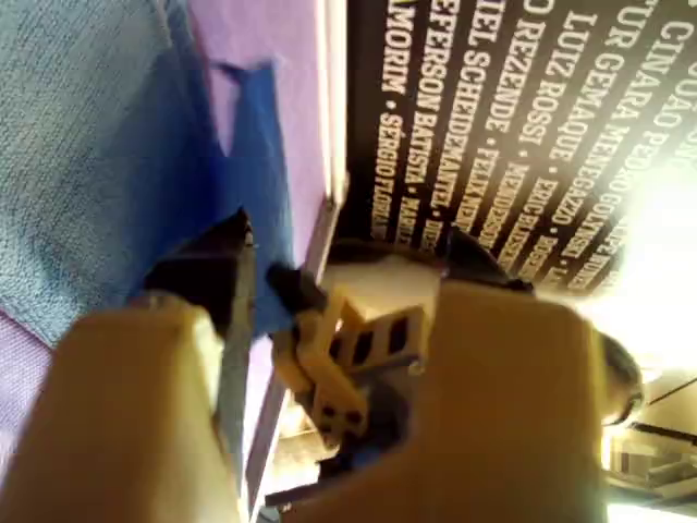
pixel column 321, row 245 camera distance = 30.4 inches
